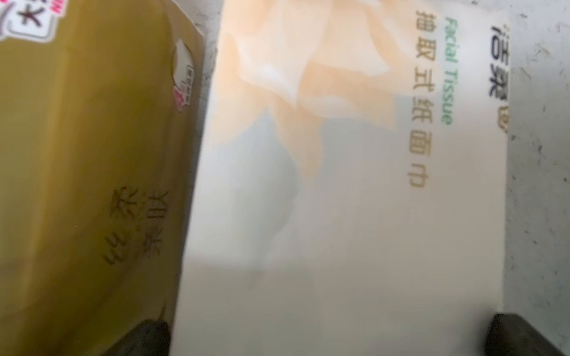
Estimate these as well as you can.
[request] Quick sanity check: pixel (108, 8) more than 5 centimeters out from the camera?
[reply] yes
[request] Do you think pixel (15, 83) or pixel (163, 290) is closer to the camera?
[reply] pixel (15, 83)
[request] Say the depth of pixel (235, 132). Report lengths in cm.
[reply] 9.2
